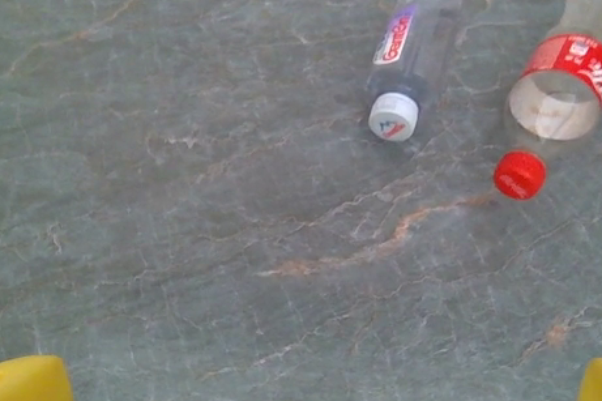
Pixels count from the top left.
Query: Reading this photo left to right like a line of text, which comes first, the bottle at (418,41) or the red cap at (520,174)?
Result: the bottle
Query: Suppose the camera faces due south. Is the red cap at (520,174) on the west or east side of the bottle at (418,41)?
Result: west
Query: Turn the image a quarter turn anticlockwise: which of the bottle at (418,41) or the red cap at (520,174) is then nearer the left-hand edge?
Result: the bottle
